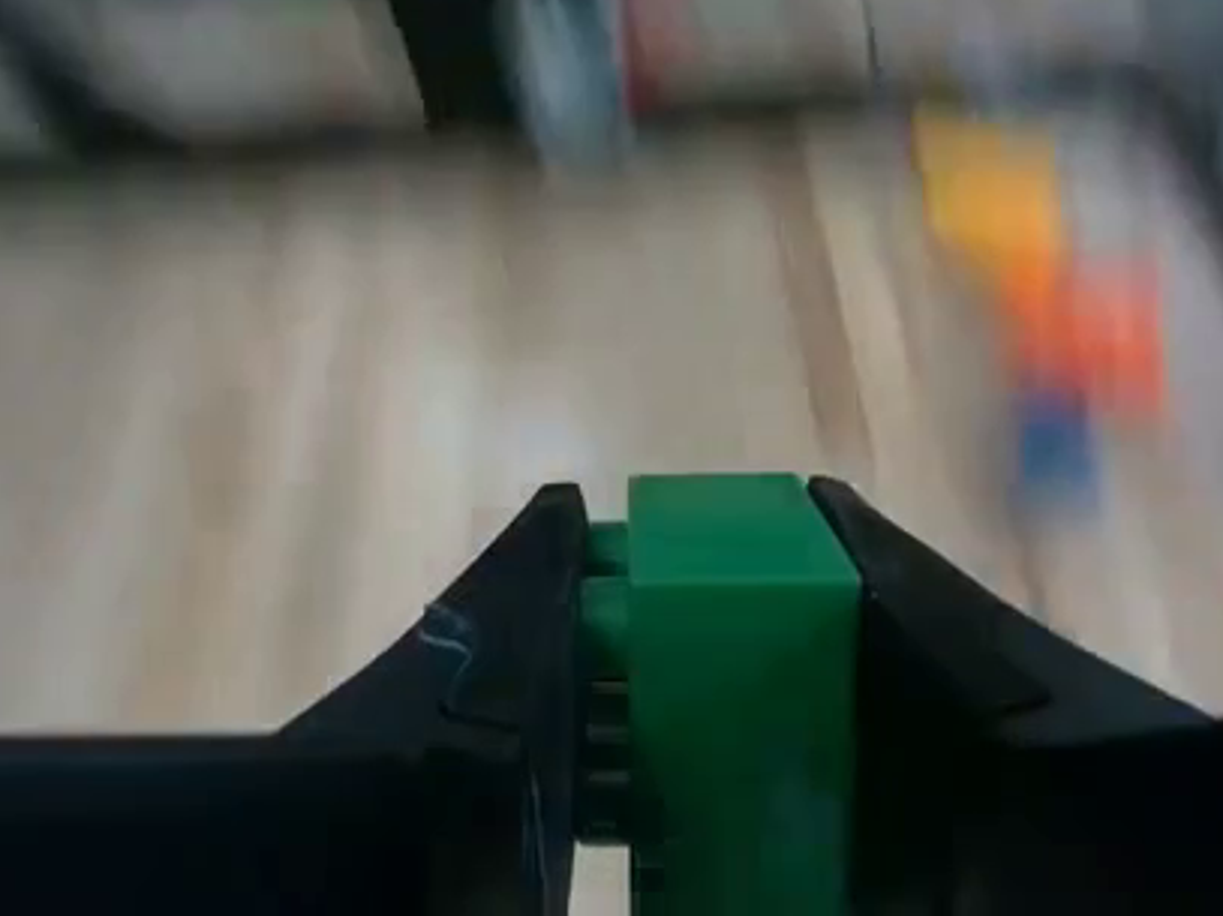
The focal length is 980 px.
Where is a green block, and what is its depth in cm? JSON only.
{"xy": [746, 590], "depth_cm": 8.1}
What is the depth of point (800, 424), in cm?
40.9
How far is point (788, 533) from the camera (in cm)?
9.2
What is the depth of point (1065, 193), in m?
0.48
